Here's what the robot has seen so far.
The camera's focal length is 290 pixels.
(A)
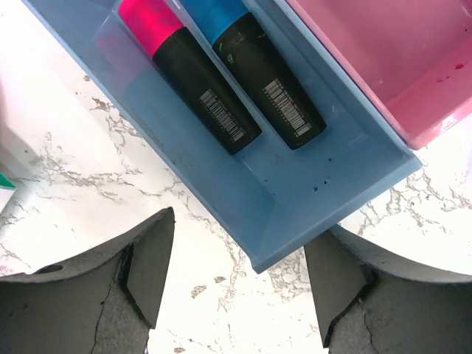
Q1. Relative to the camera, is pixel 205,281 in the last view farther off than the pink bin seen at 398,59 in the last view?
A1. Yes.

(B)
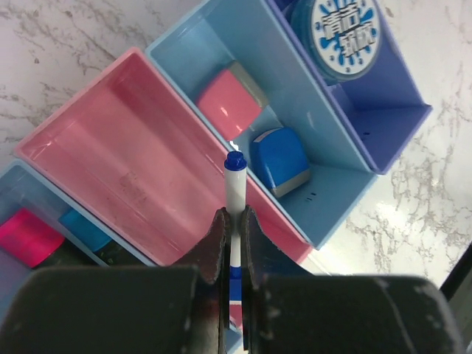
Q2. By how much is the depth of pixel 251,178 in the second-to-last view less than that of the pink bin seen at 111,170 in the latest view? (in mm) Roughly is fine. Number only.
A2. 31

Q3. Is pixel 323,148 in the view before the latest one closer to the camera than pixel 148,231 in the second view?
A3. Yes.

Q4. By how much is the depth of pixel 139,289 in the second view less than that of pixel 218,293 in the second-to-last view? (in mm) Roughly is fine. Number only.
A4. 183

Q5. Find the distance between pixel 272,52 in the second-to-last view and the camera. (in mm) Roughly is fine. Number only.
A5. 151

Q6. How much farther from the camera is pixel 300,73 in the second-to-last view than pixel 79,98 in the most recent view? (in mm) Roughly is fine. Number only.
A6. 30

